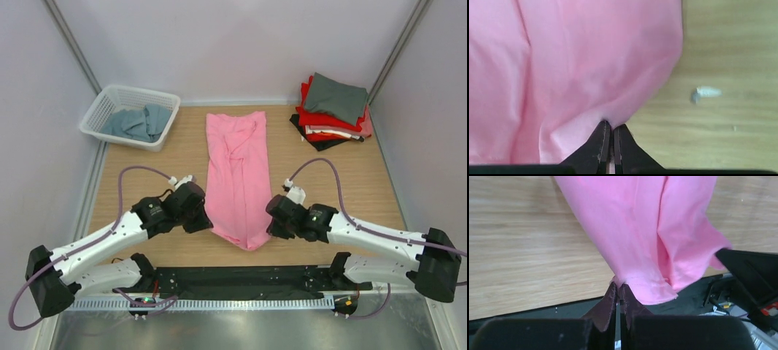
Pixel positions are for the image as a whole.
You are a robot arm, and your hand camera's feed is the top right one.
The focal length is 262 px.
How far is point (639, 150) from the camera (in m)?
0.100
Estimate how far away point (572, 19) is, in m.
0.204
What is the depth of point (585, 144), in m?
0.108
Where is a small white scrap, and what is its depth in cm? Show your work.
Location: (706, 93)
Opposite edges: (690, 97), (717, 88)
Apparent size = √((717 - 690)² + (97 - 88)²) = 28 px
True size ≈ 2.0 cm
Distance from the camera = focal length × true size / apparent size = 262 × 2.0 / 28 = 18.7 cm
